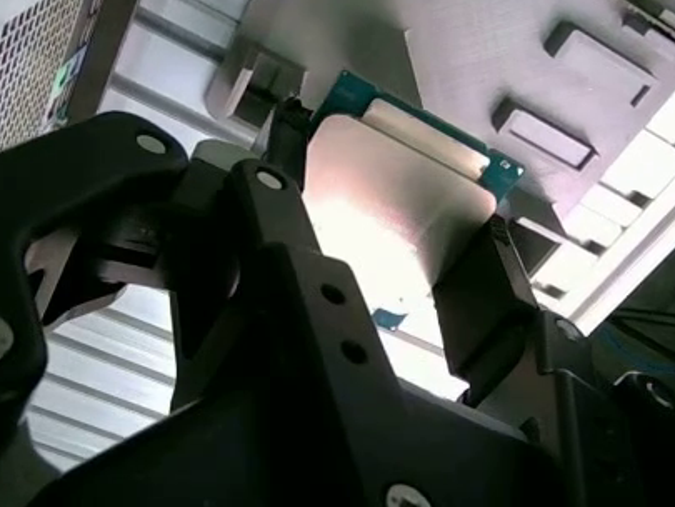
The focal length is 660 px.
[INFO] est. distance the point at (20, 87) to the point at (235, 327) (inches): 7.7
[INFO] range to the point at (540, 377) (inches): 4.3
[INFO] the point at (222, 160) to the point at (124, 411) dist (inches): 17.5
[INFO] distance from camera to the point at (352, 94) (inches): 6.4
